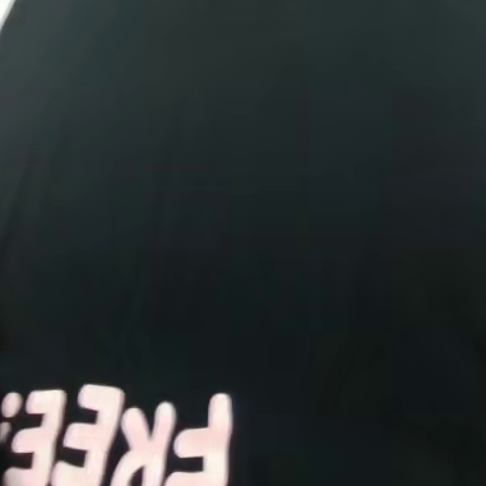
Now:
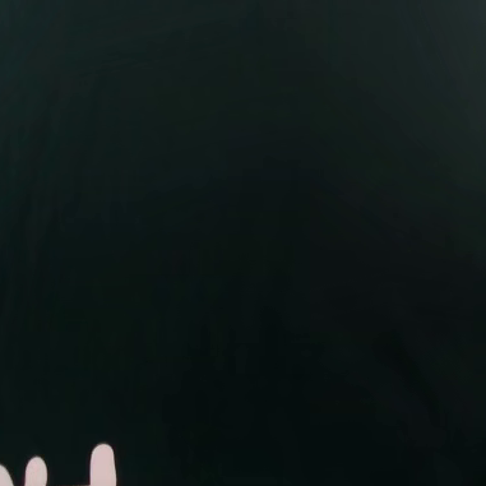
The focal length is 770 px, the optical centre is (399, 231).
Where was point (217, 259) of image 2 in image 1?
[318, 242]
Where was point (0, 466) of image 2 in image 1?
[135, 409]
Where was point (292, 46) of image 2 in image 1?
[388, 54]
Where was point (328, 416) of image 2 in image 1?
[407, 379]
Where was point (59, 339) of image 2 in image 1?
[185, 305]
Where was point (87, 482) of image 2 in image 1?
[206, 425]
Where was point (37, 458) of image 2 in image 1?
[166, 403]
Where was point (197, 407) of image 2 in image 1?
[298, 366]
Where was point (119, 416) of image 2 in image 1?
[234, 371]
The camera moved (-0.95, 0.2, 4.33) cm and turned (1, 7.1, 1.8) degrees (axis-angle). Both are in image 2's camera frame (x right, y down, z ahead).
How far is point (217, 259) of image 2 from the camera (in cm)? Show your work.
Match in image 1: (318, 242)
Lens distortion: small
With the camera's turn undone = (318, 242) rotated by (-1, -7.1, -1.8) degrees = (220, 260)
Parallax in x = 220 - 217 = 3 px, too small to triangulate
Depth: about 33.2 cm
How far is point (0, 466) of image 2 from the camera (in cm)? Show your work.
Match in image 1: (135, 409)
Lens distortion: too large to triangulate
Depth: about 32.6 cm
